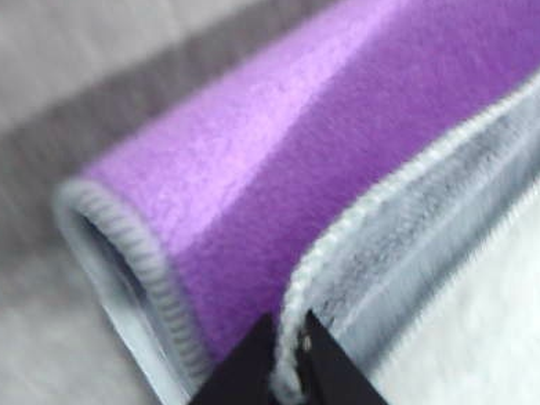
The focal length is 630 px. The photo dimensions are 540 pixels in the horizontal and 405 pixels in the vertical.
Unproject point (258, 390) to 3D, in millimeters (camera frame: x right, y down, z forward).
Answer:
(-2, 27, 93)

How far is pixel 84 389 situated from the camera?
0.463 ft

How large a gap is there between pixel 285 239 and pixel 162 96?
4.3 centimetres

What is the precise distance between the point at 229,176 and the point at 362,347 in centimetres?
9.9

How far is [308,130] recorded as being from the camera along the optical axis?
0.152m

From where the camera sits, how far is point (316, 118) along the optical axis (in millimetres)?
155

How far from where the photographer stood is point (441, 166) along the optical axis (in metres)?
0.181

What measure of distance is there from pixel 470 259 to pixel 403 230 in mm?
92

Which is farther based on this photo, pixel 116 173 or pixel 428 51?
pixel 428 51

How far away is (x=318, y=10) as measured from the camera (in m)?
0.158

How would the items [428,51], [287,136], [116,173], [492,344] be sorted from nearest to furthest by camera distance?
1. [116,173]
2. [287,136]
3. [428,51]
4. [492,344]

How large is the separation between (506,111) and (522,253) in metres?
0.132

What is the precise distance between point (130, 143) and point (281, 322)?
49 millimetres

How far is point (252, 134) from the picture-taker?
0.144 m

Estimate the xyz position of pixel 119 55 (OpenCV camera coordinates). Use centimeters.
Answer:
(-3.0, -2.9, 12.6)

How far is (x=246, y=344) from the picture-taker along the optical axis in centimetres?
10.8

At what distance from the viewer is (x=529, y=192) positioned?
27.8 centimetres

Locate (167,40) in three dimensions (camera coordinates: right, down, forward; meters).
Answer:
(-0.022, -0.034, 0.132)

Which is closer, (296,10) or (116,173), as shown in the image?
(116,173)

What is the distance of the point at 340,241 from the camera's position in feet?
0.471

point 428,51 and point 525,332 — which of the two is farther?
point 525,332

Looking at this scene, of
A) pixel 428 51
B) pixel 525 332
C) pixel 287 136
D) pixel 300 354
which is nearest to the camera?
pixel 300 354

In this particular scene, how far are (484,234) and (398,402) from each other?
7.6 centimetres
